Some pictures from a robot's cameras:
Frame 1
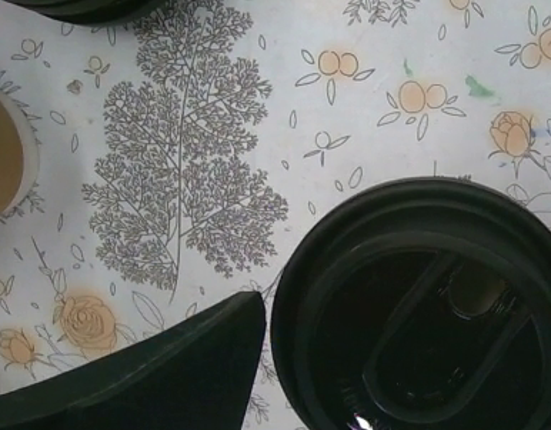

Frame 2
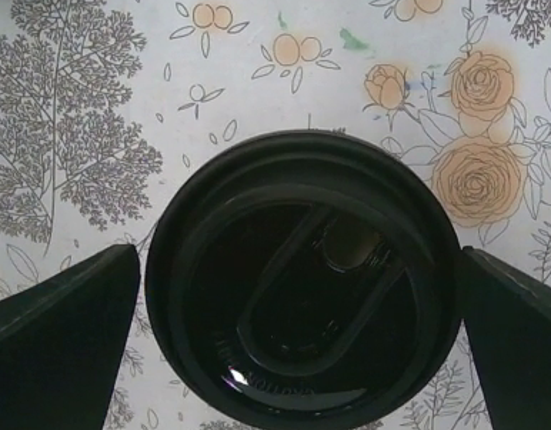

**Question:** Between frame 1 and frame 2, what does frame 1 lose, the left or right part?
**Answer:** right

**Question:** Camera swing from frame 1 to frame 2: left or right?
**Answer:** right

